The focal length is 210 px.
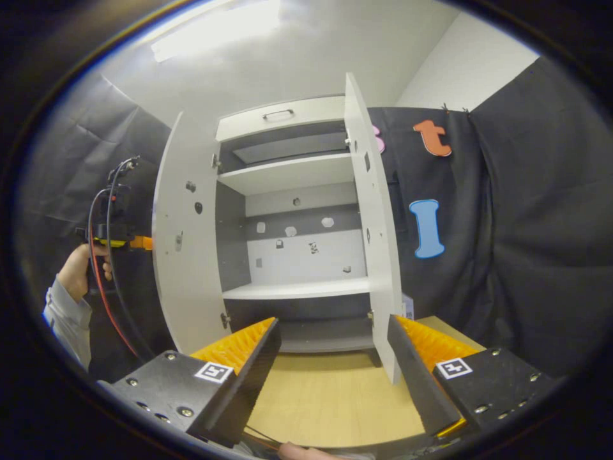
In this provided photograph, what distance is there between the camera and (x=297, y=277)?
2.863 ft

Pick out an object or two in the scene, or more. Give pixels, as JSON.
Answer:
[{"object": "wooden floor", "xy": [331, 396]}]

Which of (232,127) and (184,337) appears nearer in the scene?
(184,337)

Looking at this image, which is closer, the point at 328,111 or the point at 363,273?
the point at 328,111

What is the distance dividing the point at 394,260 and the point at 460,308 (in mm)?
951

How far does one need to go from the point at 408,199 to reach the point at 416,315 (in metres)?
0.681

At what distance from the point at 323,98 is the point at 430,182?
66.7cm

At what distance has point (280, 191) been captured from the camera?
0.922 m

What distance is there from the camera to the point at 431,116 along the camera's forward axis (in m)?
0.861

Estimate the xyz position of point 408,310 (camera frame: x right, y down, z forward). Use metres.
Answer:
(0.341, 0.314, 0.581)

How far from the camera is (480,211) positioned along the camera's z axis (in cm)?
75.9

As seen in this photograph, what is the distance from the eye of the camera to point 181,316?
1.264 feet

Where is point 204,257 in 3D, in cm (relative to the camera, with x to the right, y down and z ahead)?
(-30.5, 8.8, 55.0)

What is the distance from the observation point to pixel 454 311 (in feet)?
2.651

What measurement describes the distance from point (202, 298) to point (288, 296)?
0.842 feet

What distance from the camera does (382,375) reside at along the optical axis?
0.465 m

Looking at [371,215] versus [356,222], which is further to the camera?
[356,222]

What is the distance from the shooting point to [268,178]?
74.9 centimetres
